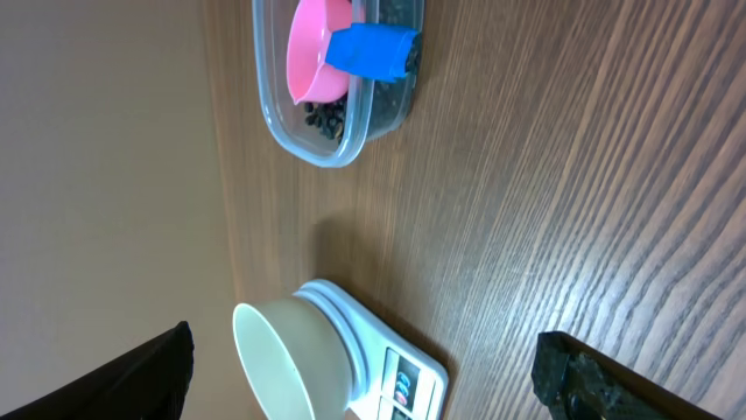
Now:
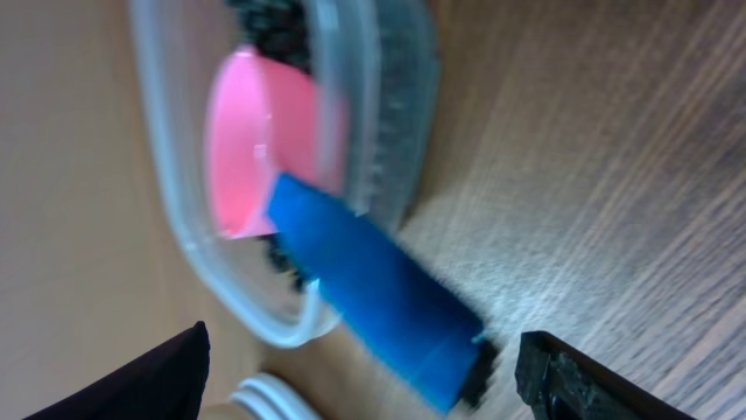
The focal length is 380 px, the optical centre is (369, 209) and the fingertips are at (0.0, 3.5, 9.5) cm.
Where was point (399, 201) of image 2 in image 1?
[405, 79]
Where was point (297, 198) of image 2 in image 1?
[345, 35]
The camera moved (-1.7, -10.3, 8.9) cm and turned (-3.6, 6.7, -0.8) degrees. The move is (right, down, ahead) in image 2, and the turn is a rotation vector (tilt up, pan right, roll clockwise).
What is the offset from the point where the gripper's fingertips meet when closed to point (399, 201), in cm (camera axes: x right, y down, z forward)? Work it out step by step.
Same point in image 1: (405, 79)
Lens distortion: small
Without the rotation = (405, 79) rotated by (3.6, -6.7, 0.8) degrees = (363, 53)
Parallax in y = 53 - 201 = -148 px
Pixels from centre = 53 - 209 = -156 px
Depth = (focal length * move down - pixels from centre * move ahead) / parallax = (380 * (-10.3) - (-156) * 8.9) / (-148) = (-3914 - (-1388.4)) / (-148) = -2525.6 / (-148) = 17.1 cm
Right of the camera = (x - centre x) * depth / focal length = (399 - 369) * 17.1 / 380 = 1.4 cm
Down from the camera = (y - centre y) * depth / focal length = (201 - 209) * 17.1 / 380 = -0.4 cm
Offset = (right, down, depth) - fingertips = (1.4, -0.4, 17.1) - (0.0, 3.5, 9.5) = (1.4, -3.9, 7.6) cm
Between the fingers? no
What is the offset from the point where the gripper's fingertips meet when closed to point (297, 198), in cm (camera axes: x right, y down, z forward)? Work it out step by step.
Same point in image 1: (345, 35)
Lens distortion: small
Without the rotation = (345, 35) rotated by (3.6, -6.7, 0.8) degrees = (301, 2)
Parallax in y = 2 - 198 = -196 px
Pixels from centre = 2 - 209 = -207 px
Depth = (focal length * move down - pixels from centre * move ahead) / parallax = (380 * (-10.3) - (-207) * 8.9) / (-196) = (-3914 - (-1842.3)) / (-196) = -2071.7 / (-196) = 10.6 cm
Right of the camera = (x - centre x) * depth / focal length = (297 - 369) * 10.6 / 380 = -2.0 cm
Down from the camera = (y - centre y) * depth / focal length = (198 - 209) * 10.6 / 380 = -0.3 cm
Offset = (right, down, depth) - fingertips = (-2.0, -0.3, 10.6) - (0.0, 3.5, 9.5) = (-2.0, -3.8, 1.1) cm
Between the fingers? no
